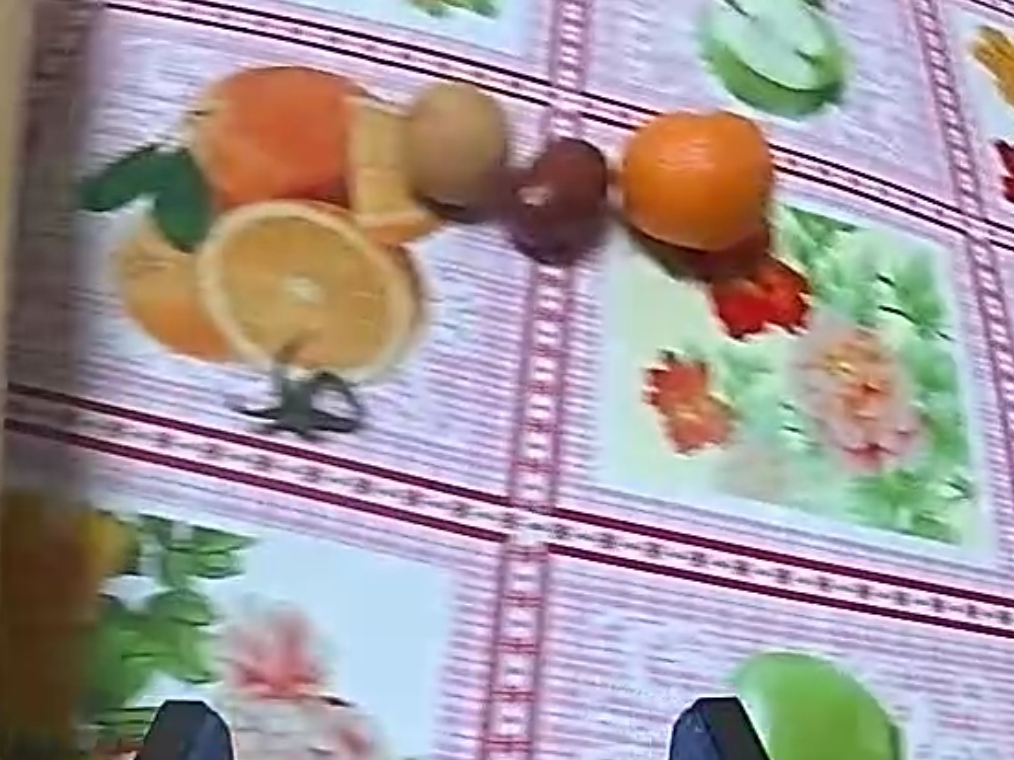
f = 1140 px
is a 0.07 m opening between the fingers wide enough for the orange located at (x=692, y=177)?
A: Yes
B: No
A
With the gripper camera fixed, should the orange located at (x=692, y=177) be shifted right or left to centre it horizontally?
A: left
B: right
A
